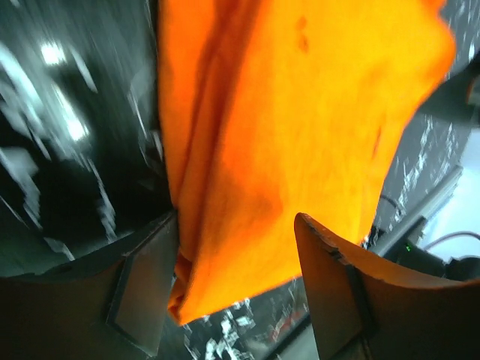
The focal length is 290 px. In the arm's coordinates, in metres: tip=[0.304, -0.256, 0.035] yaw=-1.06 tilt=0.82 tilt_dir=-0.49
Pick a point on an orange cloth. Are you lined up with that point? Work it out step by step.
Orange cloth: at (290, 97)
Where the gripper would land if lowered vertically: (237, 220)
Gap right in the image ≈ 0.028 m
Gap up in the image ≈ 0.059 m
Image right, in the arm's axes = (cos(yaw), sin(yaw)) = (cos(-1.06), sin(-1.06)) = (0.489, -0.872)
Image up, in the arm's axes = (-sin(yaw), cos(yaw)) = (0.872, 0.489)
Move = gap right * image right + gap up * image up = 0.028 * (0.489, -0.872) + 0.059 * (0.872, 0.489) = (0.065, 0.004) m
Target = tip + move = (0.304, -0.256) + (0.065, 0.004) = (0.369, -0.252) m
Distance to move = sqrt(0.065^2 + 0.004^2) = 0.065 m
Lined up (within 0.02 m)? 0.065 >= 0.02, so no
